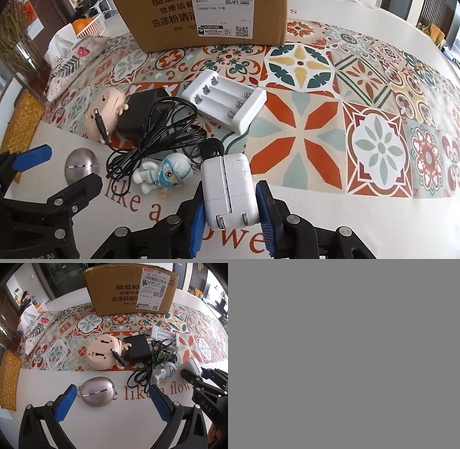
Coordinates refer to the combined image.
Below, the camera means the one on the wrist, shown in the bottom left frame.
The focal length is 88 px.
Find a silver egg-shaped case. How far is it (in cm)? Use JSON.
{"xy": [97, 391], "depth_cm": 13.2}
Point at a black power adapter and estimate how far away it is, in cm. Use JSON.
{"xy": [137, 348], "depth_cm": 15.3}
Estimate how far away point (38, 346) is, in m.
0.24
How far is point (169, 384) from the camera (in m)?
0.14
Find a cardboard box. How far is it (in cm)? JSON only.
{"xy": [129, 288], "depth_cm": 15.5}
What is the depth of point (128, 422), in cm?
12.8
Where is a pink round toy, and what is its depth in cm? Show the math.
Position in the image: (103, 353)
Opposite edges: (102, 370), (111, 335)
Span in pixels = √((111 − 102)² + (370 − 335)²) = 36 px
Real span ≈ 6.6 cm
Distance from the camera = focal length × real span ÷ span in pixels = 88 × 6.6 ÷ 36 = 16.1 cm
